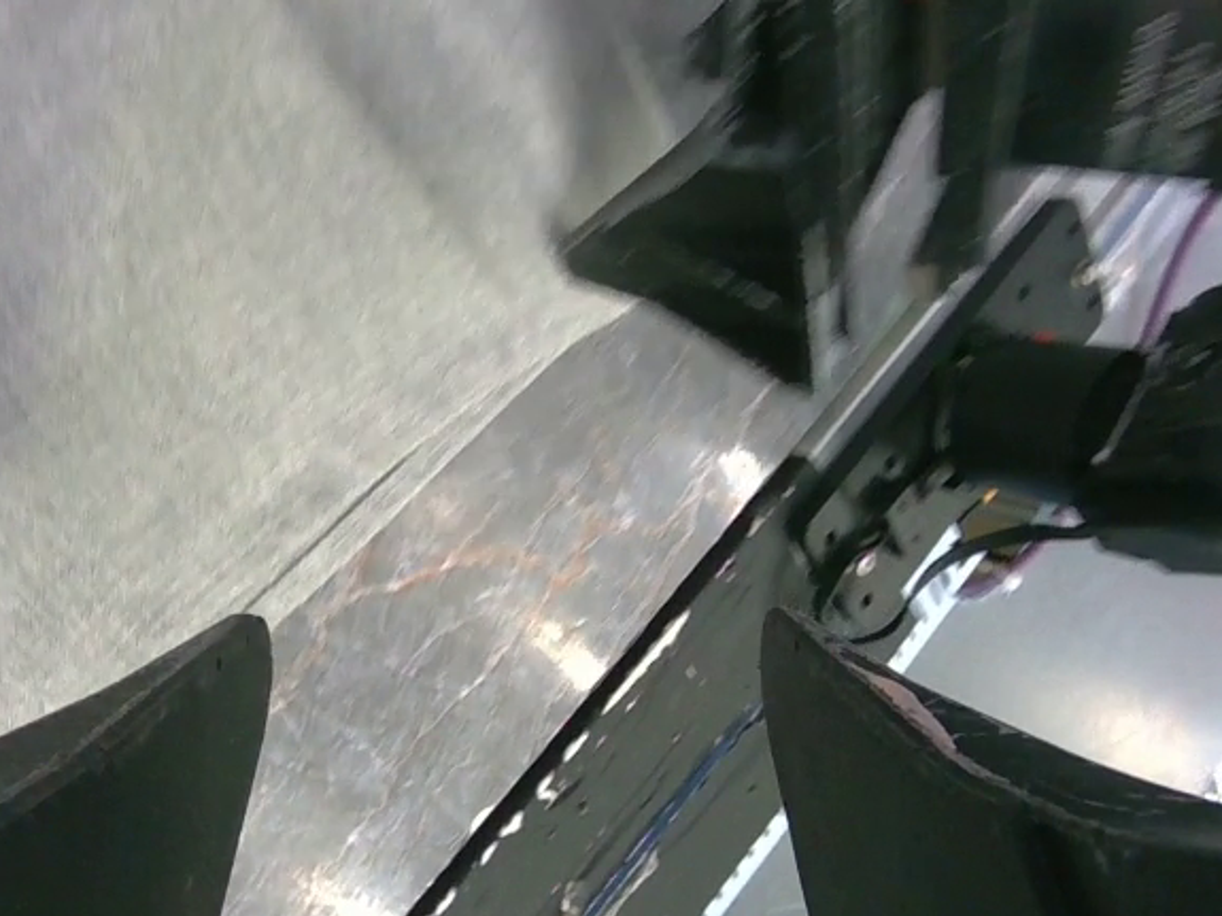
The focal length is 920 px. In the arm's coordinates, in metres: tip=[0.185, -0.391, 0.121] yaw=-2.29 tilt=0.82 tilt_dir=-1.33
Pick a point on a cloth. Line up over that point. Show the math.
Cloth: pixel (92, 285)
Going straight down, the gripper lands at: (290, 498)
Error right in the image ≈ -0.042 m
Error up in the image ≈ 0.055 m
Image right, in the arm's axes = (cos(yaw), sin(yaw)) = (cos(-2.29), sin(-2.29)) = (-0.659, -0.752)
Image up, in the arm's axes = (-sin(yaw), cos(yaw)) = (0.752, -0.659)
Move = error right × image right + error up × image up = -0.042 × (-0.659, -0.752) + 0.055 × (0.752, -0.659) = (0.069, -0.005) m
New position = tip + move = (0.185, -0.391) + (0.069, -0.005) = (0.254, -0.396) m
Distance to move = √(0.069² + (-0.005)²) = 0.069 m
Lined up already (within 0.02 m)? 0.069 ≥ 0.02, so no
